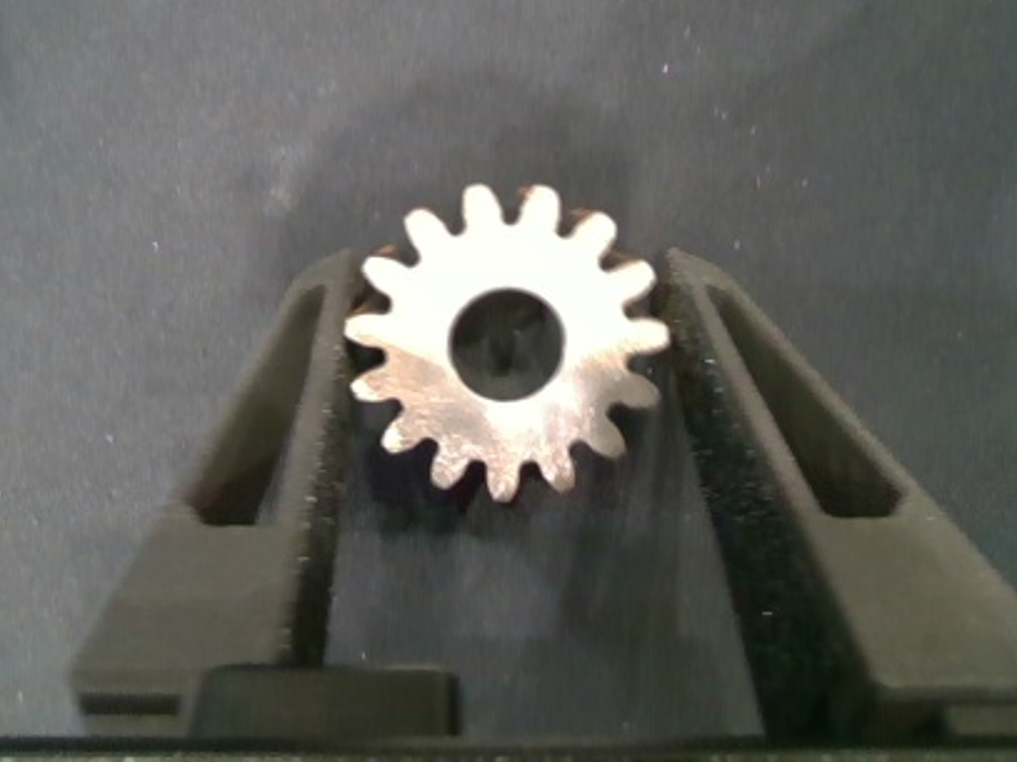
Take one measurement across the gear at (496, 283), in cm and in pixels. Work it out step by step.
Real span ~ 3.8 cm
Edge pixels: (479, 185), (527, 460)
Span in pixels = sqrt((527 - 479)**2 + (460 - 185)**2) = 279 px
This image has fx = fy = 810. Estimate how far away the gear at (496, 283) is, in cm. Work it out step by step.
Distance from the camera = focal length * real span / span in pixels = 810 * 3.8 / 279 = 11.0 cm
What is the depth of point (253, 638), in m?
0.07
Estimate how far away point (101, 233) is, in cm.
13.0
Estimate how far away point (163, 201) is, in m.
0.13
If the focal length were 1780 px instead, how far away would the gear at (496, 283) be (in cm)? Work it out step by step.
Distance from the camera = focal length * real span / span in pixels = 1780 * 3.8 / 279 = 24.2 cm
